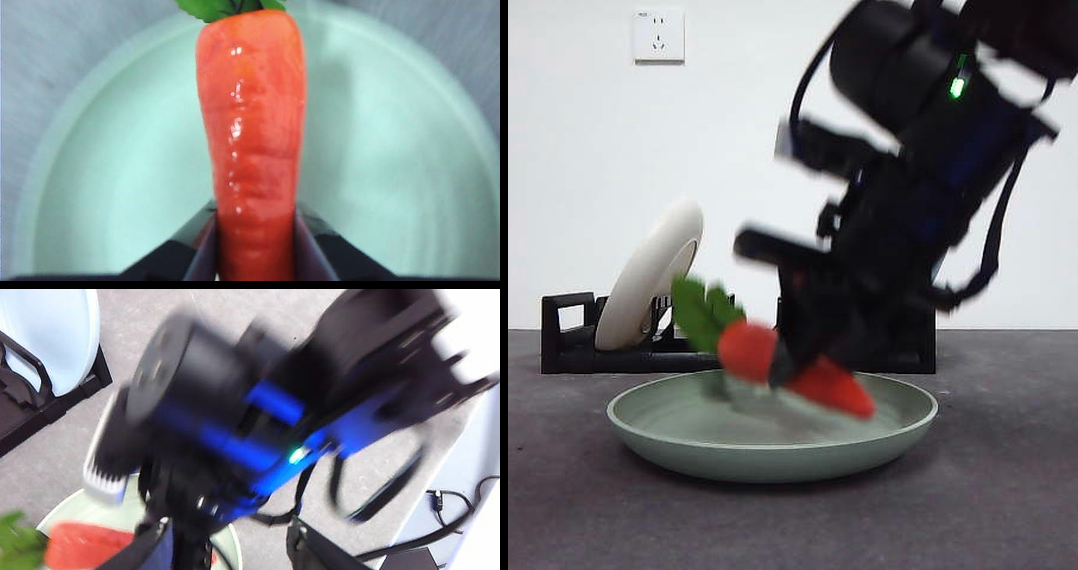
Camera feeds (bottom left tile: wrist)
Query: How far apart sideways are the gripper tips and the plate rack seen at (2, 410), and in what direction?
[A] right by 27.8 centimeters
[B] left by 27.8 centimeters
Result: B
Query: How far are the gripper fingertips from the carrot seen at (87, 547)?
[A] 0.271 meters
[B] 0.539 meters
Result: A
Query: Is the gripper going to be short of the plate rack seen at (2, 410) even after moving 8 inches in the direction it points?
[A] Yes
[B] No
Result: A
